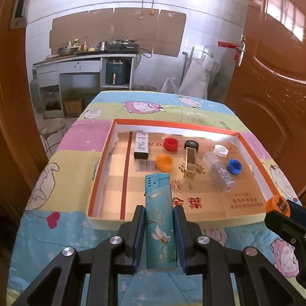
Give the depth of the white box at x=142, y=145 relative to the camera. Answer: 285 millimetres
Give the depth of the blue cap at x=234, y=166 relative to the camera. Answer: 282 millimetres
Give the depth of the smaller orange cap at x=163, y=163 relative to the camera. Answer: 257 millimetres
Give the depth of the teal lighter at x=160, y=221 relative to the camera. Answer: 109 millimetres
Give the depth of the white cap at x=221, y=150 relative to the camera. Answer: 306 millimetres
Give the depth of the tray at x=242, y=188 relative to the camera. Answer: 248 millimetres
